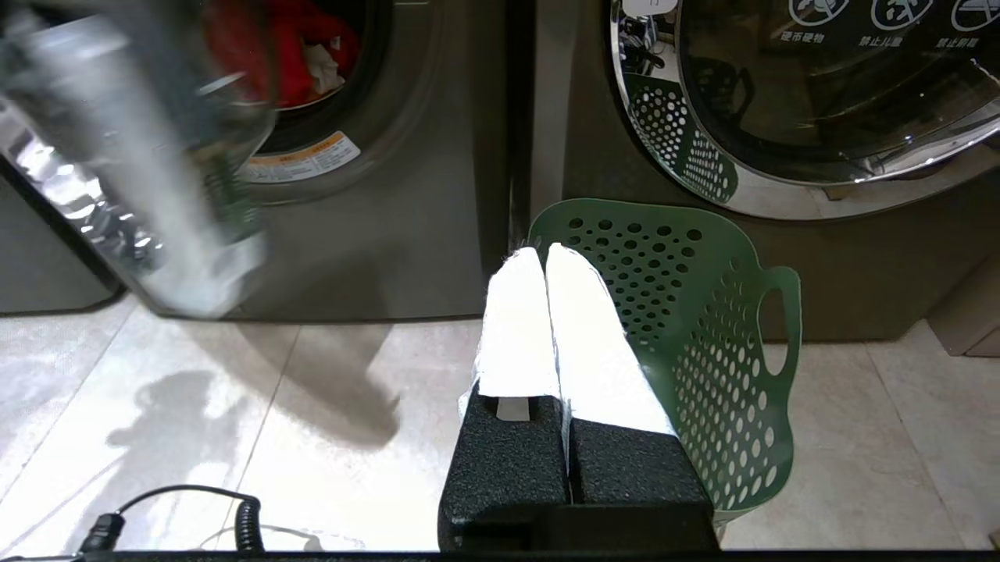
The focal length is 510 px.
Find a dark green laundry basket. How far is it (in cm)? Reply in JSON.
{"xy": [672, 256], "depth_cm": 70.8}
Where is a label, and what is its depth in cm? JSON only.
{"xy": [307, 162], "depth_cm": 68.7}
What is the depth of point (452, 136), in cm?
63.8
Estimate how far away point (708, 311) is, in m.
0.708
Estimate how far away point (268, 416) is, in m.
0.812
